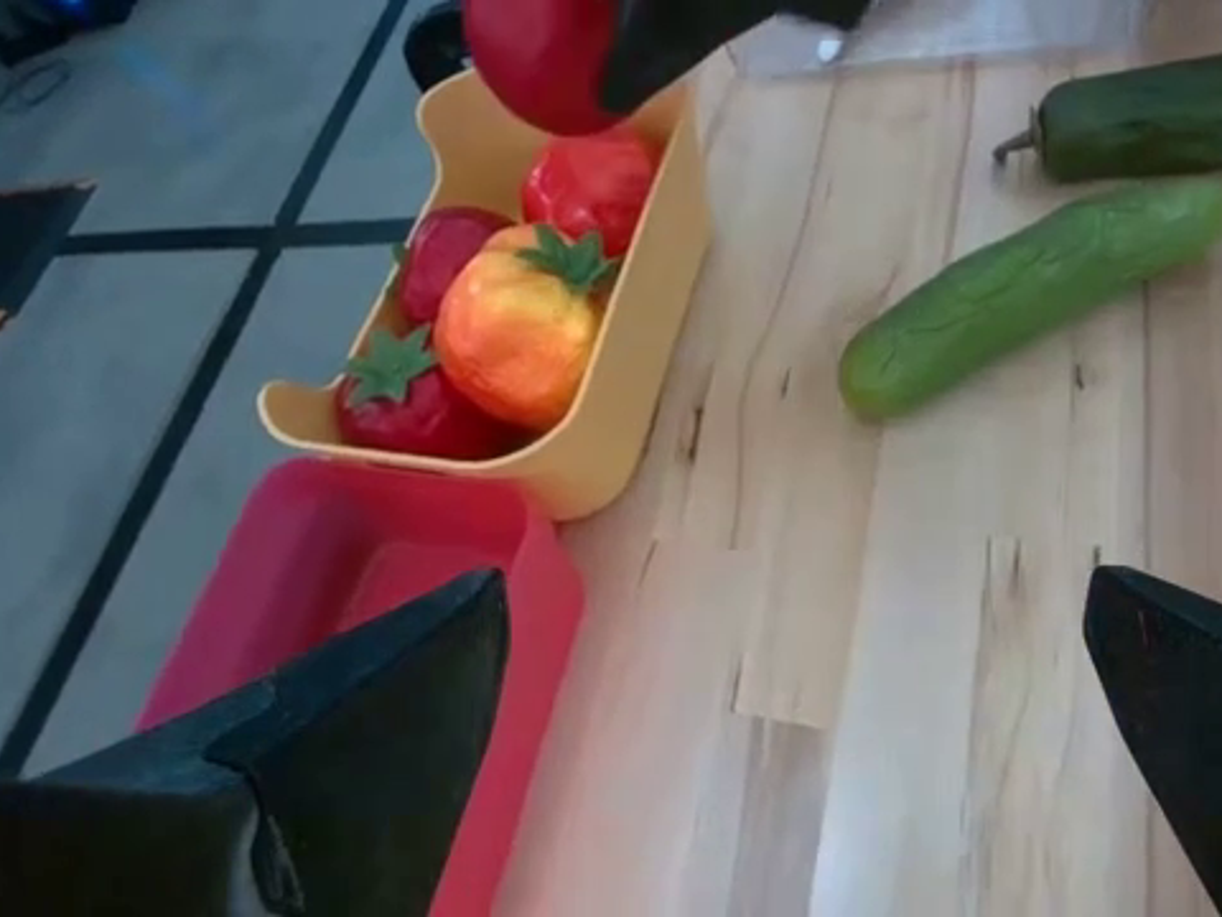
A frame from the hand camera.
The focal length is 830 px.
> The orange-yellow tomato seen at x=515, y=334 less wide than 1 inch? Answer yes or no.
No
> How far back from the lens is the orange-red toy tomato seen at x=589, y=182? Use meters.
The camera is 0.355 meters from the orange-red toy tomato seen at x=589, y=182.
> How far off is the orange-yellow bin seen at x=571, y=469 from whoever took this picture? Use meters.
Maybe 0.303 meters.
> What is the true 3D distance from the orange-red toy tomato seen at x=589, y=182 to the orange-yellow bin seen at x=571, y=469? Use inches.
Estimated: 5.3 inches.
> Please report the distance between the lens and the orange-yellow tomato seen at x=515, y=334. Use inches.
11.6 inches.
